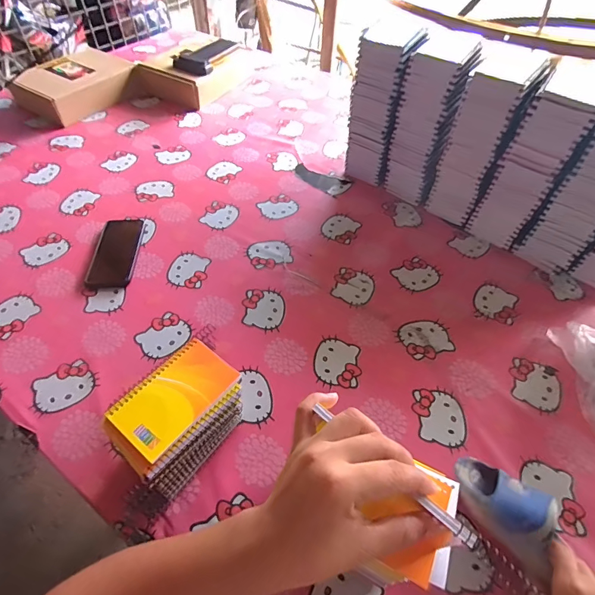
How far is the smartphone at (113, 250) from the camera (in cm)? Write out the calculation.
Opposite edges: (124, 219), (104, 289)
Real size across the view ~ 13.5 cm
Size in the image = sqrt((124 - 104)**2 + (289 - 219)**2) = 73 px
Focal length ~ 380 px
Distance from the camera = focal length * real size / size in the image = 380 * 13.5 / 73 = 70.3 cm
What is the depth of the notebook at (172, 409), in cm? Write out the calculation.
Opposite edges: (220, 356), (121, 455)
Real size across the view ~ 16.0 cm
Size in the image = sqrt((220 - 121)**2 + (455 - 356)**2) = 140 px
Distance from the camera = focal length * real size / size in the image = 380 * 16.0 / 140 = 43.4 cm
